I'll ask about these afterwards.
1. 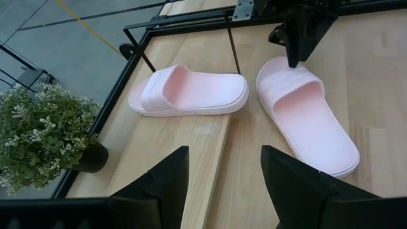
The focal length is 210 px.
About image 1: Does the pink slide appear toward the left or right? Right.
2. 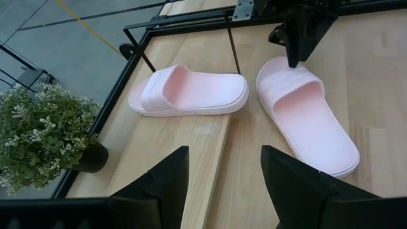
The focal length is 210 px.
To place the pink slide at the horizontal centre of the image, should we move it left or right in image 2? Left.
